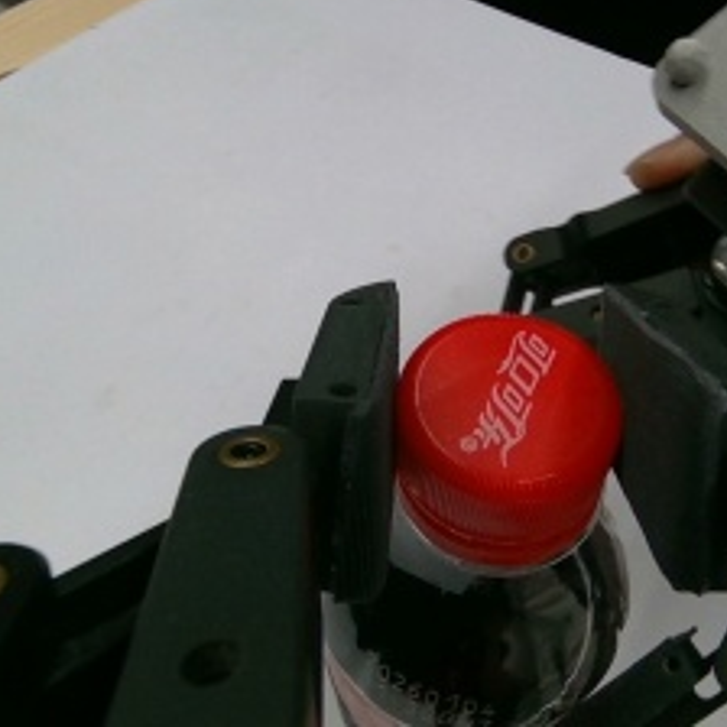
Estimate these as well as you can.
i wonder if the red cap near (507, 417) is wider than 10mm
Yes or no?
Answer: yes
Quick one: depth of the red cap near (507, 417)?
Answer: around 90mm
